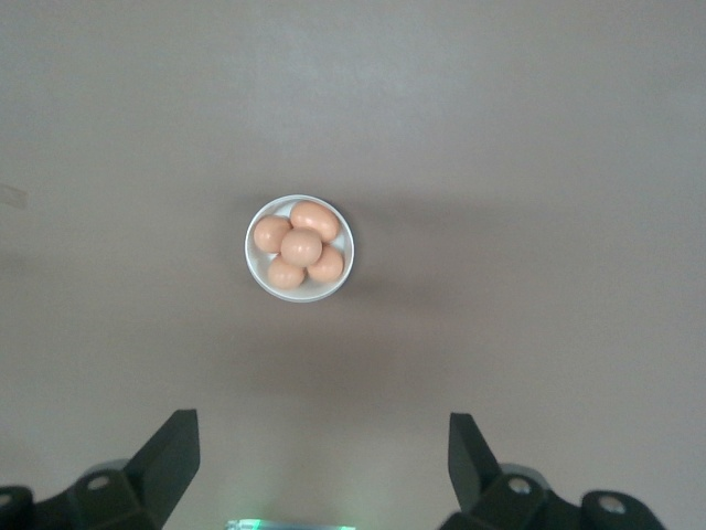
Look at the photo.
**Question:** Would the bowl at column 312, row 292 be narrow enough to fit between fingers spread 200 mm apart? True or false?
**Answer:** true

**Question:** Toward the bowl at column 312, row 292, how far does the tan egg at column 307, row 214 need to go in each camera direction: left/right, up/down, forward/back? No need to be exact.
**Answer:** right by 4 mm, then down by 85 mm, then forward by 22 mm

